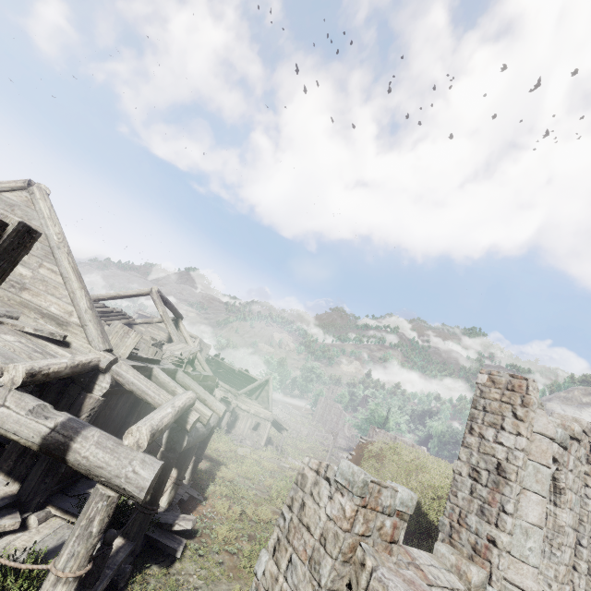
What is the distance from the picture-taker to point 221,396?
993 inches

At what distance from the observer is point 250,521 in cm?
932

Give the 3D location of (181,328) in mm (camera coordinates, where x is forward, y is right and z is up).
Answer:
(21125, -8153, -2344)

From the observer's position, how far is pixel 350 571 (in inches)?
153

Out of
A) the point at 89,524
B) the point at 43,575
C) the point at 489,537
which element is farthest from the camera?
the point at 489,537

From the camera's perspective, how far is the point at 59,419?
184 inches

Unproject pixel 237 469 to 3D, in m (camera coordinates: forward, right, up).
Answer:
(13.56, -2.65, -7.99)

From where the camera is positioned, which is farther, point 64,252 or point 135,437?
point 64,252

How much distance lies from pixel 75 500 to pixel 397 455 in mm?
13043

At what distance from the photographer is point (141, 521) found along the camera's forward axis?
6.11m

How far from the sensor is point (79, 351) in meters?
6.96

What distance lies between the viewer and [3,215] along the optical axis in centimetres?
305

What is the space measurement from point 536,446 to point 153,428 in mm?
8169

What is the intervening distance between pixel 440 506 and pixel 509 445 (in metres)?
6.72

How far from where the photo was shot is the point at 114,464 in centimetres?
451

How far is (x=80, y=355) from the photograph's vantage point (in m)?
6.53

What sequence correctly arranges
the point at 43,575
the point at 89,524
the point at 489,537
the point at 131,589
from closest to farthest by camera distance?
1. the point at 89,524
2. the point at 43,575
3. the point at 131,589
4. the point at 489,537

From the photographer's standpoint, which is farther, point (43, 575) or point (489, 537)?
point (489, 537)

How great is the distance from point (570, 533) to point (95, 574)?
476 inches

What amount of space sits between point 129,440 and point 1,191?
8.18 meters

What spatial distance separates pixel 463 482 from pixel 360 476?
488cm

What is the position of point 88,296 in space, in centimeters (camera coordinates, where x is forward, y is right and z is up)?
(761, -534, -4)

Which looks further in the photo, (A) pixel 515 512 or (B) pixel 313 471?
(A) pixel 515 512
